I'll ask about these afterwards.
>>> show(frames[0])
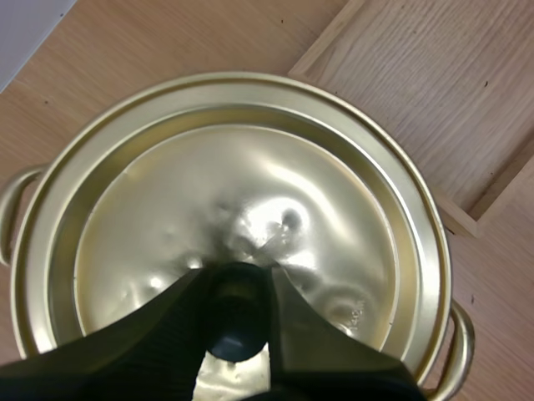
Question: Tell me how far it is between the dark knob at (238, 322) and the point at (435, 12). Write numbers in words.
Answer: nine inches

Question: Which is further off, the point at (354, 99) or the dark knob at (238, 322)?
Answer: the point at (354, 99)

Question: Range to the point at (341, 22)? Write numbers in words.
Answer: eight inches

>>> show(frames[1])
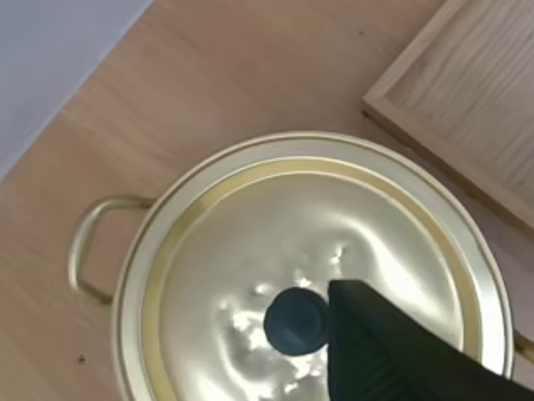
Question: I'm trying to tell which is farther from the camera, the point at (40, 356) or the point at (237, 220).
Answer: the point at (40, 356)

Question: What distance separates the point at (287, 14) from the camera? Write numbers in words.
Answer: fifteen inches

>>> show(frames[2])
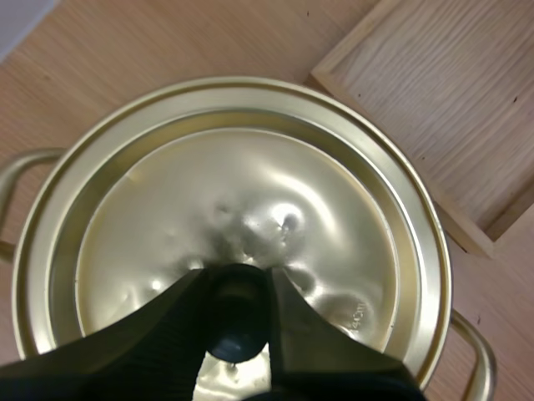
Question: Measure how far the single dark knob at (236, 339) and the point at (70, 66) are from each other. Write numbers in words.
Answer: eight inches

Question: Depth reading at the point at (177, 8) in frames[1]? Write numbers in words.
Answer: sixteen inches

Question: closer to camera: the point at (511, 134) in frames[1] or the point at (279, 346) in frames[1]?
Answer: the point at (279, 346) in frames[1]

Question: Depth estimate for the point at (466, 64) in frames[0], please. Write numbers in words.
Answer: nine inches

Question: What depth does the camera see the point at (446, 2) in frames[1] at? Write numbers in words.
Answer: fourteen inches

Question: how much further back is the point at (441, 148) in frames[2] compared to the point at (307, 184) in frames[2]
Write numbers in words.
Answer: three inches

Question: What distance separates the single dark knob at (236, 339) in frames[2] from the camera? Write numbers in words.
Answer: five inches

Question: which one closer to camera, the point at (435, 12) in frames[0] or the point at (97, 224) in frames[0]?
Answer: the point at (97, 224) in frames[0]

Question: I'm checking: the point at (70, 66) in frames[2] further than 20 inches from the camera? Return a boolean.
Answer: false

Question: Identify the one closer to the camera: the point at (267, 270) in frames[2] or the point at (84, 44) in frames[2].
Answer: the point at (267, 270) in frames[2]

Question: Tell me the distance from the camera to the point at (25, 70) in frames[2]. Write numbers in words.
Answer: eight inches

